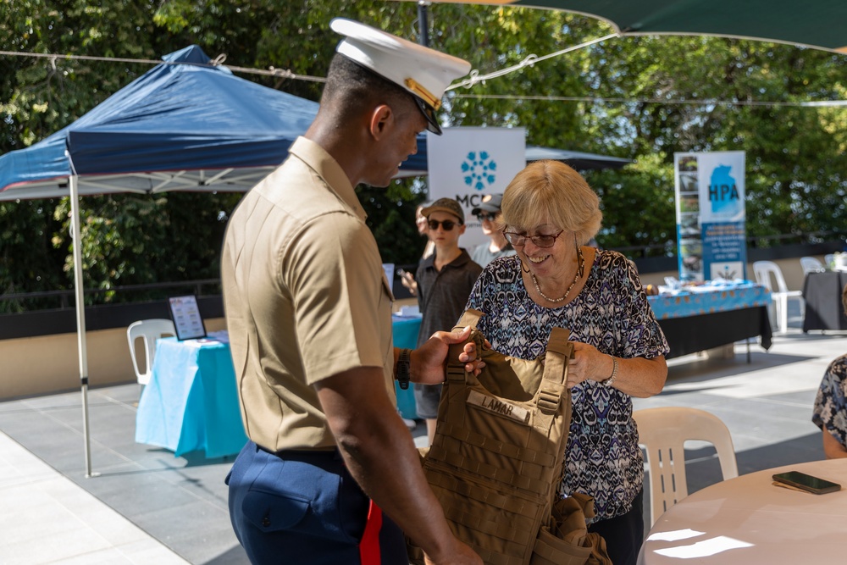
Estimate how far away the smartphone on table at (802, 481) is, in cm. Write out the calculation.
Opposite edges: (774, 474), (837, 491)
Actual size ≈ 16.6 cm
Apparent size = √((837 - 774)² + (491 - 474)²) = 65 px
Focal length ≈ 800 px
Depth = focal length · actual size / apparent size = 800 · 16.6 / 65 = 204.3 cm
